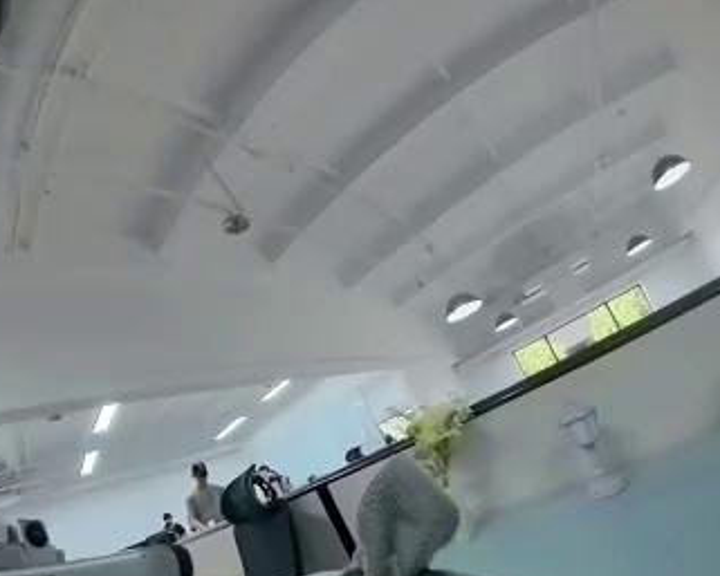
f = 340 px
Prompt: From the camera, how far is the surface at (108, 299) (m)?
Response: Around 2.733m.

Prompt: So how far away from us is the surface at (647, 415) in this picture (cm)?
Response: Around 50.4cm.

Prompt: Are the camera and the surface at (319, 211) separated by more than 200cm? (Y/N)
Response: Y.

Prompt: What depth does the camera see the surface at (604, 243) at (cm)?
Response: Around 518.4cm.

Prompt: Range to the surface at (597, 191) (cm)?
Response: Around 502.7cm.

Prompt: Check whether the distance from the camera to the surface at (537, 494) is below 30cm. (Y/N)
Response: N.

